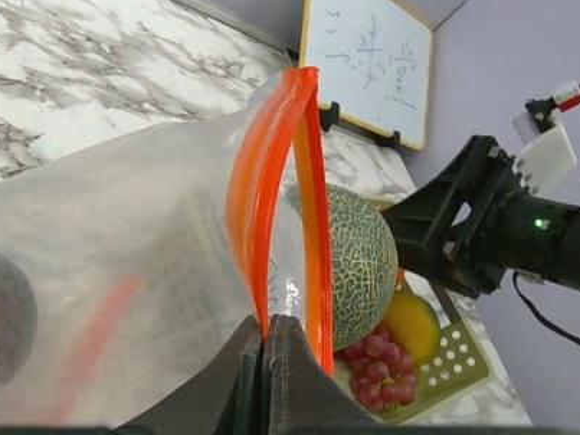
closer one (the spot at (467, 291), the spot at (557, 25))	the spot at (467, 291)
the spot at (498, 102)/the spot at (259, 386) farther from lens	the spot at (498, 102)
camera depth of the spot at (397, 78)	88 centimeters
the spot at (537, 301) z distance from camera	76 centimeters
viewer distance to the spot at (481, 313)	81 centimeters
